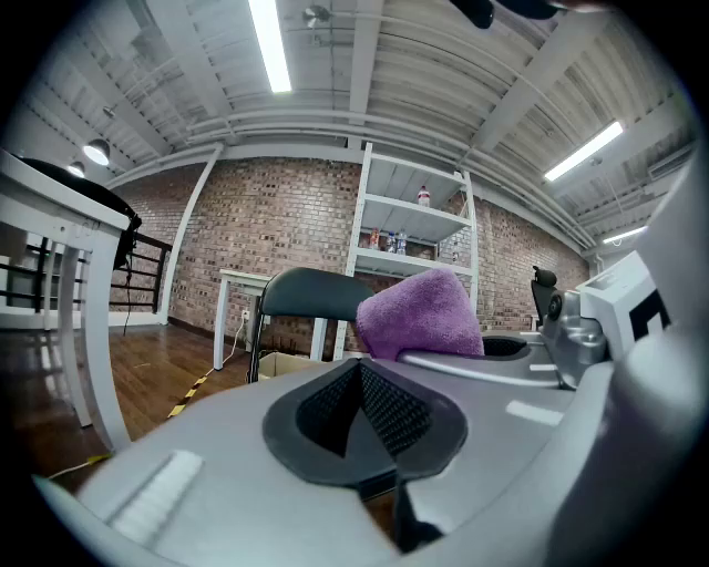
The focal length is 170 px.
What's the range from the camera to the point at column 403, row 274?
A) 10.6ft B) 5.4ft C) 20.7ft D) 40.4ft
B) 5.4ft
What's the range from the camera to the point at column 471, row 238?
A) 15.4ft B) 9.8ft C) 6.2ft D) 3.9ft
D) 3.9ft
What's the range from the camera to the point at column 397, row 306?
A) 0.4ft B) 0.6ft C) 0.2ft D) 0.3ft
A) 0.4ft
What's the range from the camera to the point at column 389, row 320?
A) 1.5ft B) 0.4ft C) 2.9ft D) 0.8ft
B) 0.4ft
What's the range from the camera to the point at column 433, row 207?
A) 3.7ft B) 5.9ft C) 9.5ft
B) 5.9ft
